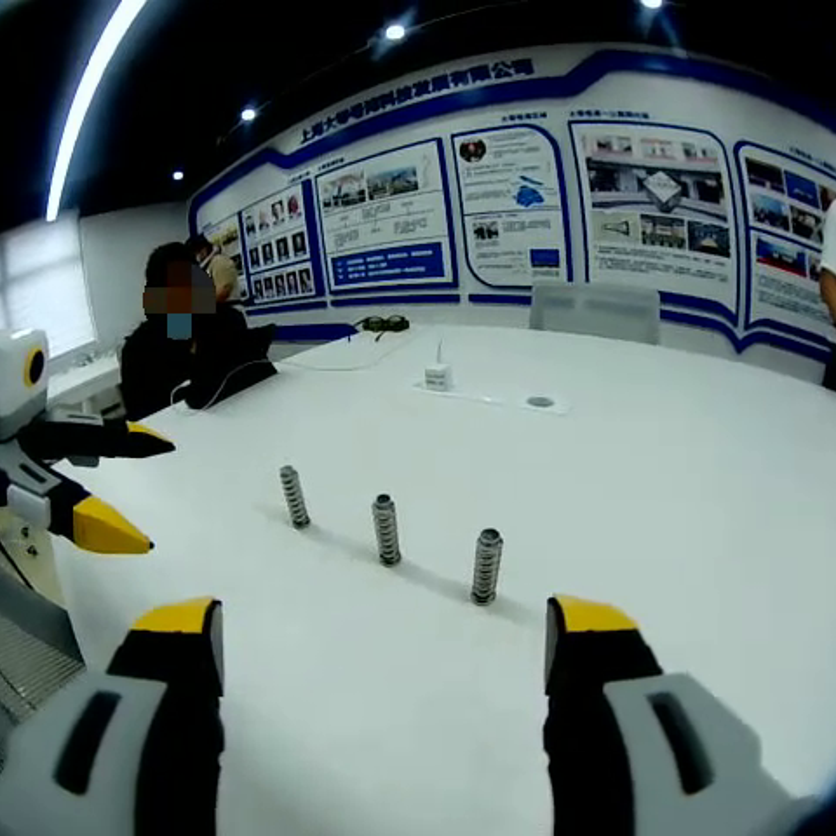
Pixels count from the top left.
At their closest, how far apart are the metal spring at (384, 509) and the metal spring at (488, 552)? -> 64 mm
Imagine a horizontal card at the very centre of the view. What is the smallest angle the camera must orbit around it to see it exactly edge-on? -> 23°
